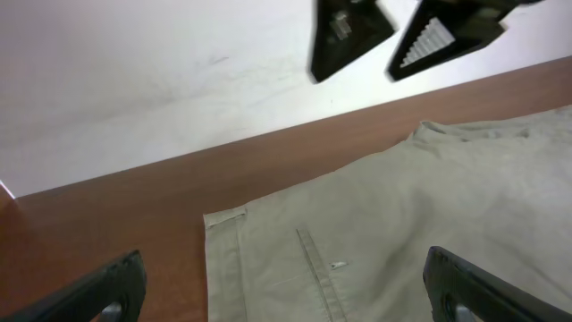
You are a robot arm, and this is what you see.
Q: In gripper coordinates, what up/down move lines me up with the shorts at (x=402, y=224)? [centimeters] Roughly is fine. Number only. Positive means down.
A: 13
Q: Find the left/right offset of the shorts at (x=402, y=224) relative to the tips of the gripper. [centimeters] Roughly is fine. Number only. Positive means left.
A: -13
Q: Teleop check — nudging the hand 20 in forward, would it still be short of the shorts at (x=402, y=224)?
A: nope
